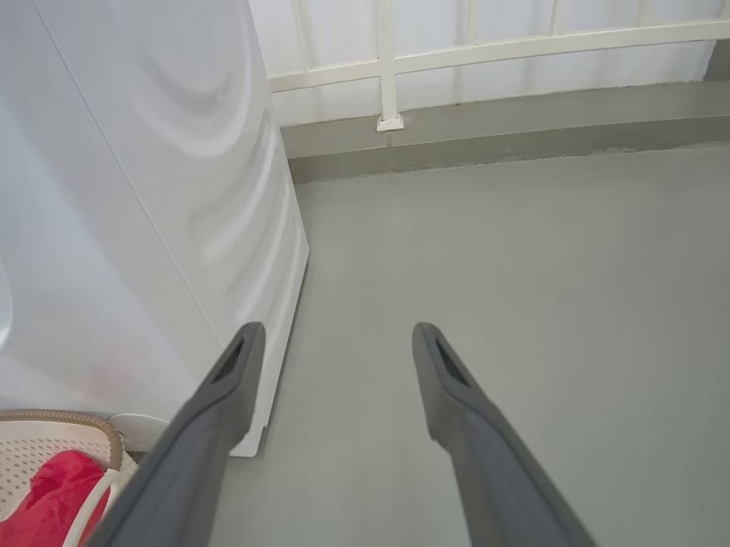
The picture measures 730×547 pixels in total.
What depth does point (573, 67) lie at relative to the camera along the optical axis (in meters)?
1.018

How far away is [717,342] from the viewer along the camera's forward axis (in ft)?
1.678

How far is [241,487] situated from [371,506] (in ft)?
0.513

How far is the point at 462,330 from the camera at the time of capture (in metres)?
0.571

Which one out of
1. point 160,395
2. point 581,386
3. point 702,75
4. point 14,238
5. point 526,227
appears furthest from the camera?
point 702,75

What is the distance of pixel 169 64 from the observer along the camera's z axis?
0.294 meters

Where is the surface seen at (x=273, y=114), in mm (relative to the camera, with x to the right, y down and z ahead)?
(-141, -246, 562)

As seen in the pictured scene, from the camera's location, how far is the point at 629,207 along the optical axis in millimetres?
737

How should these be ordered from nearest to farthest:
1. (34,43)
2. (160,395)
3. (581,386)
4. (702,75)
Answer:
(34,43) → (160,395) → (581,386) → (702,75)

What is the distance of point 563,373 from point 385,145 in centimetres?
63.6

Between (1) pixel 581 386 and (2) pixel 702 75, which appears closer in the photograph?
(1) pixel 581 386

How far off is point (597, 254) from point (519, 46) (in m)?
0.539

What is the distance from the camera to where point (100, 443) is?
1.242 feet

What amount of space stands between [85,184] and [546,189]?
0.824 meters

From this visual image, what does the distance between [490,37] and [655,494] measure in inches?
37.91

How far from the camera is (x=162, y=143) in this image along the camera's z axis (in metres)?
0.282

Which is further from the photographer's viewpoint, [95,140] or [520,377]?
[520,377]

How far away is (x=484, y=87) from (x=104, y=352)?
43.37 inches

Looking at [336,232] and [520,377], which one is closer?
[520,377]

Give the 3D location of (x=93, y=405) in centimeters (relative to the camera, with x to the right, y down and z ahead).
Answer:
(-28.9, 14.2, 36.9)

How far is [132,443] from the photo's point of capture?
42.8 cm

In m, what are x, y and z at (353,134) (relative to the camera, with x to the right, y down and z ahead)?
(-0.030, -0.363, 0.978)

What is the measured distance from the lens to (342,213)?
84.5 centimetres
